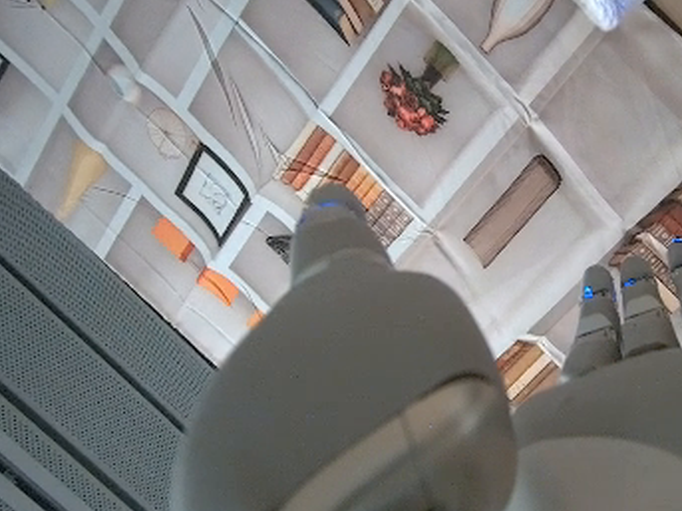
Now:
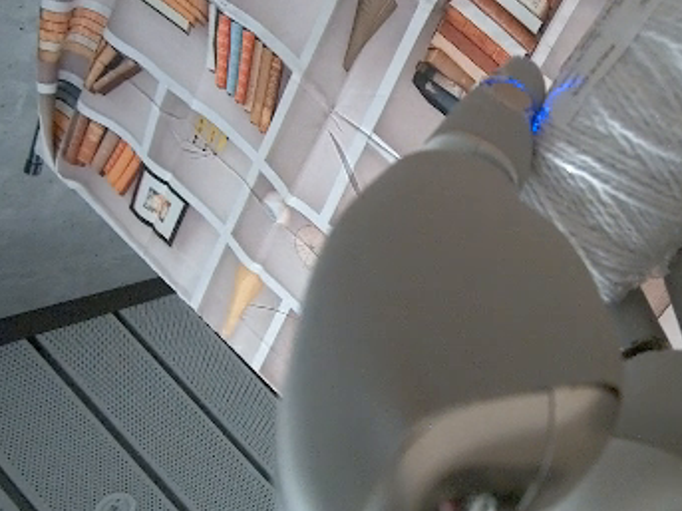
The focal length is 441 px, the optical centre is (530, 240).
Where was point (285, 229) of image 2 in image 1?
[135, 109]
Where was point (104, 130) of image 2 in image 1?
out of view
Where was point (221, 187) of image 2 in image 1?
[52, 49]
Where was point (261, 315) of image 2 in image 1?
[106, 199]
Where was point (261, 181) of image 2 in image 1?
[105, 50]
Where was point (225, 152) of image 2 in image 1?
[57, 7]
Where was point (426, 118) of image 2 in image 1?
[300, 14]
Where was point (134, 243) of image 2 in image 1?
out of view
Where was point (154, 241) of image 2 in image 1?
out of view
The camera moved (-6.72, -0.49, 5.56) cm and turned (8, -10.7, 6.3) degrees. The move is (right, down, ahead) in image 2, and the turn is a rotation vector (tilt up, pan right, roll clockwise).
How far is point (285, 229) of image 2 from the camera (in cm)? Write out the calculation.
In image 1: (135, 109)
Lens distortion: small, but non-square pixels can throw off triangulation
Estimated depth ≈ 70.0 cm
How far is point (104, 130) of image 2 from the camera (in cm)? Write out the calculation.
In image 1: out of view, so can't triangulate
Estimated depth ≈ 77.5 cm
